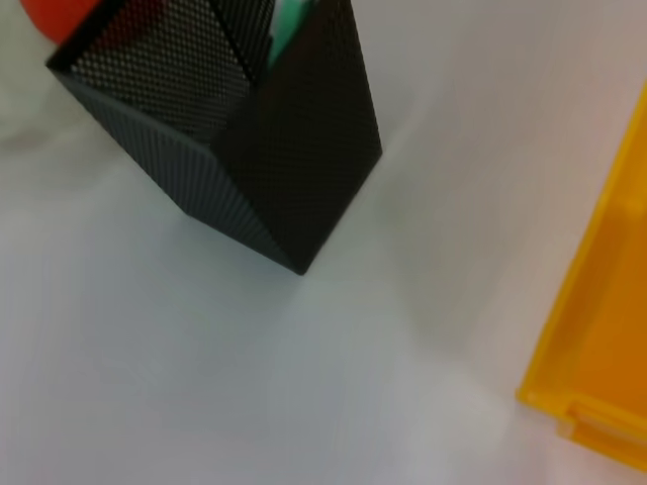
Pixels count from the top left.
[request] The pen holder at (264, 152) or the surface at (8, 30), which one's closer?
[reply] The pen holder at (264, 152)
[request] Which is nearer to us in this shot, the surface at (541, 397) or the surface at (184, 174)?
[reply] The surface at (541, 397)
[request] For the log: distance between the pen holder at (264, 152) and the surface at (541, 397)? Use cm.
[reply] 11.2 centimetres
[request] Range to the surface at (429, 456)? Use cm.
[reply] 22.9 centimetres
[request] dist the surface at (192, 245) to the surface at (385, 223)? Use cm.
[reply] 9.1 centimetres
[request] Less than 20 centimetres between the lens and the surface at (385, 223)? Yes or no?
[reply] No
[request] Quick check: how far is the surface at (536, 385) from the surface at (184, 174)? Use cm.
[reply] 13.6 centimetres
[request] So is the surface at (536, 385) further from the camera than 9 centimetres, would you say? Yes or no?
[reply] Yes
